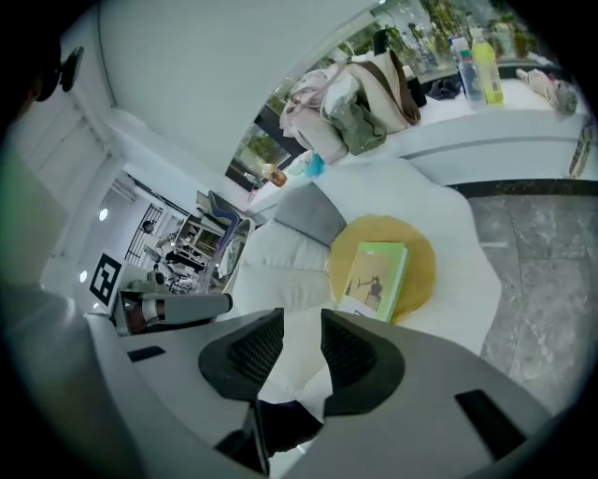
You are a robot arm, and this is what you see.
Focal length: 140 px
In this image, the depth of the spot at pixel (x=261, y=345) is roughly 74 mm.
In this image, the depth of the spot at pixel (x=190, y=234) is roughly 2238 mm.
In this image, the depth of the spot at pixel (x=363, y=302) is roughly 337 mm.
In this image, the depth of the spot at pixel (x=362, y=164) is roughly 486 mm.
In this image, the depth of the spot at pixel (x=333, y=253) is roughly 581 mm.
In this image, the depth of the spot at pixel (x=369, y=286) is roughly 338 mm.
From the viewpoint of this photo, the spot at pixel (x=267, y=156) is 1271 mm away.
